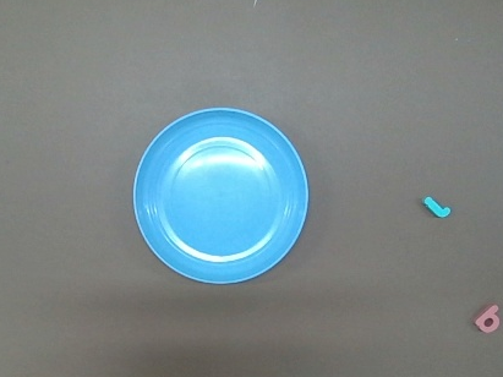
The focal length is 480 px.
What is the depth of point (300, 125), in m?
0.546
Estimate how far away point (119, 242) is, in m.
0.569
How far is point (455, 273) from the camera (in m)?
0.564
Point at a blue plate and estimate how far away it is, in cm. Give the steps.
Pixel: (220, 194)
Edge pixels: (159, 134), (282, 257)
Size in pixels = √((282 − 159)² + (257 − 134)²) = 174 px
Real size ≈ 19.6 cm
Distance from the camera = focal length × real size / size in pixels = 480 × 19.6 / 174 = 54.1 cm
